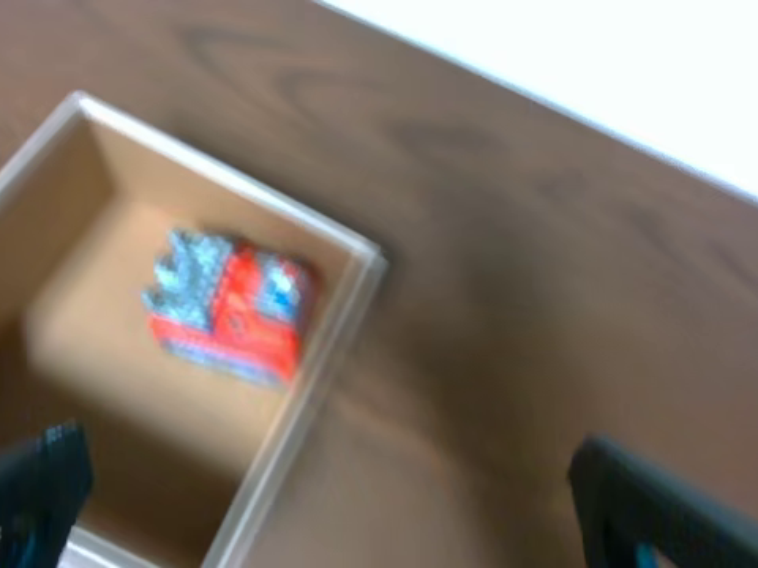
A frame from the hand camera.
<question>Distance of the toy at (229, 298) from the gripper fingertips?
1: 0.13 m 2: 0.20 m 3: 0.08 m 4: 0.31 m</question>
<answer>2: 0.20 m</answer>
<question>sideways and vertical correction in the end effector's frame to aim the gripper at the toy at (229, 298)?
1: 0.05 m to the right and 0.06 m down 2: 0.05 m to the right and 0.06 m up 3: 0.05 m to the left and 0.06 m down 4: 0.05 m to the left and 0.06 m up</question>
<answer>3: 0.05 m to the left and 0.06 m down</answer>
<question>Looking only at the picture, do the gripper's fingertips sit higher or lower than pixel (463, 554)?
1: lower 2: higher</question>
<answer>2: higher</answer>
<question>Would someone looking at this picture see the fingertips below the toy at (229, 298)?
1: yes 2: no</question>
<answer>1: yes</answer>
